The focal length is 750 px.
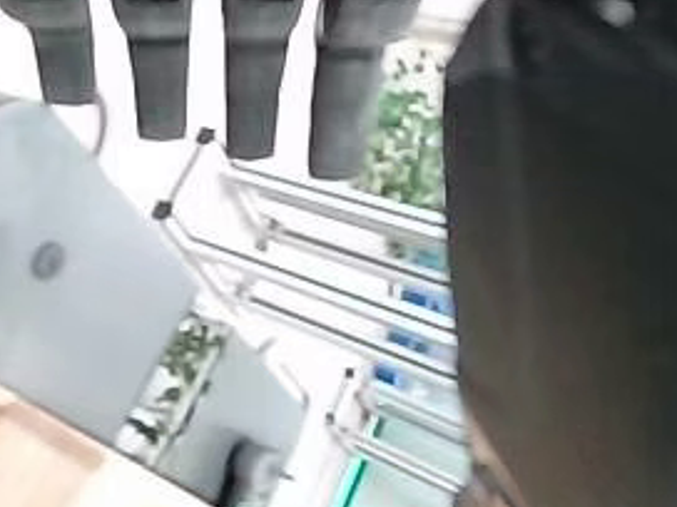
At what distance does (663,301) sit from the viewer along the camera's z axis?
0.227ft

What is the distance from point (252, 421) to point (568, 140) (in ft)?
2.303

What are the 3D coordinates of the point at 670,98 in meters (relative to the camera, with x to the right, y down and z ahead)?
(0.025, -0.012, 0.063)

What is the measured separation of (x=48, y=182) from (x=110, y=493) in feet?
0.556

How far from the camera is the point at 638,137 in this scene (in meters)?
0.066

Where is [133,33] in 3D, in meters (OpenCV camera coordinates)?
(-0.034, -0.037, 0.121)

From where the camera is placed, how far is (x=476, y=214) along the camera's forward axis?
8.5 centimetres

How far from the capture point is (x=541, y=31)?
0.070 m

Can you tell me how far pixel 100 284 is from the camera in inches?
17.68

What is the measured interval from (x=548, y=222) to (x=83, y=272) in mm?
395

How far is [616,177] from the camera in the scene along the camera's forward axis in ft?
0.226

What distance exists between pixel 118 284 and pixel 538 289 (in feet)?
1.369

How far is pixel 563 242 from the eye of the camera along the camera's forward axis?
0.076 metres

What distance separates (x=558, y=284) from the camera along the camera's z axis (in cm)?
7.8

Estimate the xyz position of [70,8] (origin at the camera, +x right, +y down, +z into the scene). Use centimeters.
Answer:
(-4.0, -3.7, 10.6)

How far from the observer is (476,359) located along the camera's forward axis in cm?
9.5
